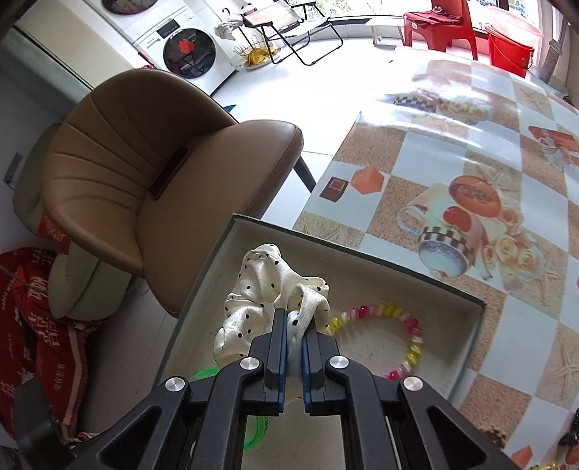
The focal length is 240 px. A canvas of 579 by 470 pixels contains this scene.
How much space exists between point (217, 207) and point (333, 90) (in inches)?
45.07

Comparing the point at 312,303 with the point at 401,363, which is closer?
the point at 312,303

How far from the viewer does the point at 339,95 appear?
1.155 meters

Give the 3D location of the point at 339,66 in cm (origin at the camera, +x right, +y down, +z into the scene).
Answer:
(32.2, -112.2, 129.4)

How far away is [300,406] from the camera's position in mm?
149

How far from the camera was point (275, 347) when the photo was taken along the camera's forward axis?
0.275 feet

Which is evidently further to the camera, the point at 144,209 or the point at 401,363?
the point at 144,209

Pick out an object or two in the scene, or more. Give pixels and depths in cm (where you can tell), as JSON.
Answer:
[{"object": "pink-and-yellow beaded bracelet", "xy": [399, 324]}, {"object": "cream polka-dot satin scrunchie", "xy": [258, 301], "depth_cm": 13.2}]

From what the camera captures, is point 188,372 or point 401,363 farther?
point 188,372

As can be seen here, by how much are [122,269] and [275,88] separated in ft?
4.870

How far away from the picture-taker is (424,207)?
18.3 centimetres

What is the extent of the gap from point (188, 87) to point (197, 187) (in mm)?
284

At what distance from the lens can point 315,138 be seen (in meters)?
1.081

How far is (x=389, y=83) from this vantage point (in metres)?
0.258

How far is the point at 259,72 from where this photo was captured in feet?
5.549

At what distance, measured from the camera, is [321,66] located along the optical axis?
1366 mm

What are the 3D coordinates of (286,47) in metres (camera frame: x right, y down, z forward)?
(-0.028, -1.740, 1.736)

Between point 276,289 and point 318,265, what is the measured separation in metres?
0.064
